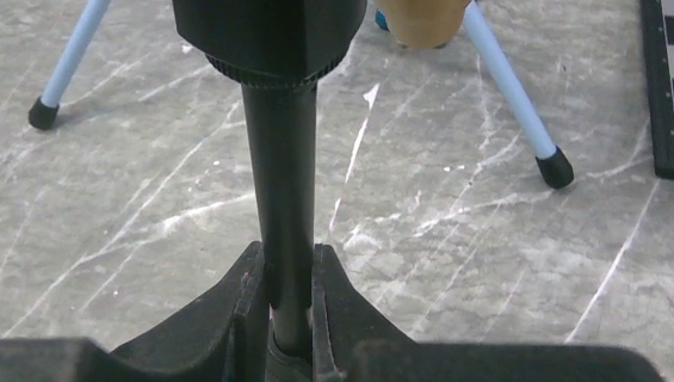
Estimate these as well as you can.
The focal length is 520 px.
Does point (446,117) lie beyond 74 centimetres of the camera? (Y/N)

N

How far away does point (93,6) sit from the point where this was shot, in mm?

356

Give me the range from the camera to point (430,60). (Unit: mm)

445

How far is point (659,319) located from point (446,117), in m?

0.196

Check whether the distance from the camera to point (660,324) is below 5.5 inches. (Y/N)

N

